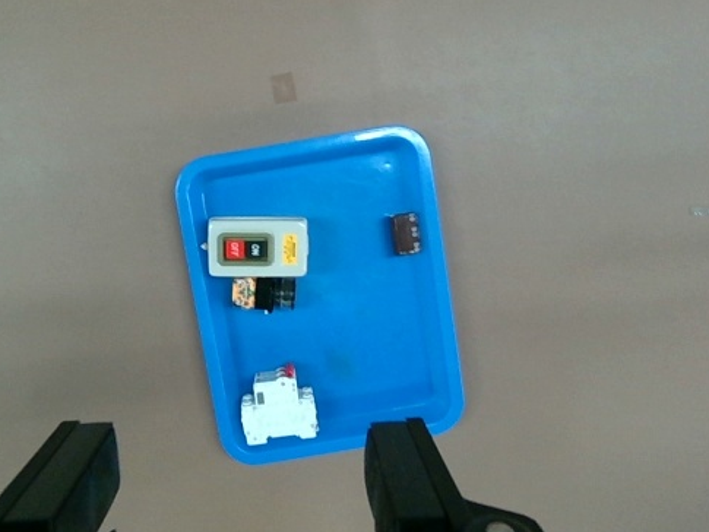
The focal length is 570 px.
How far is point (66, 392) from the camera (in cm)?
62.9
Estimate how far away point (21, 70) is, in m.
0.60
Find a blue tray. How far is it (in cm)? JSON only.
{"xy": [366, 336], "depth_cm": 62.4}
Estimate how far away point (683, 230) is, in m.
0.62
